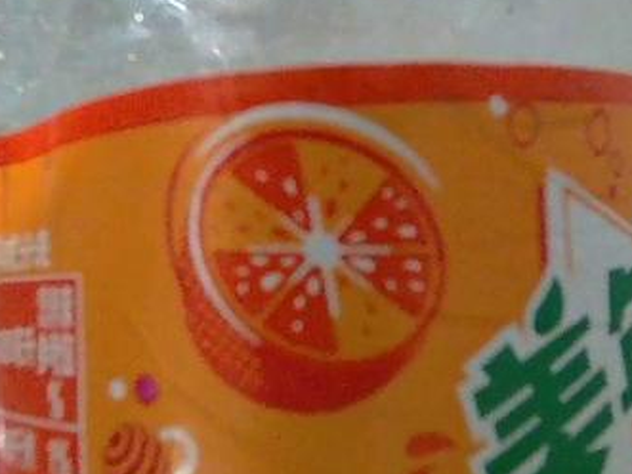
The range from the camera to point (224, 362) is 5.4cm.
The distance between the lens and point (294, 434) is 5.3cm.
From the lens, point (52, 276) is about 5.9cm away.
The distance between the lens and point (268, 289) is 5.4cm.
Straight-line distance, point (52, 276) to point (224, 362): 1.6cm.
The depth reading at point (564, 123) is 6.0cm.
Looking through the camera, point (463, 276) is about 5.6cm away.
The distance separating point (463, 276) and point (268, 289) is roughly 1.5cm.
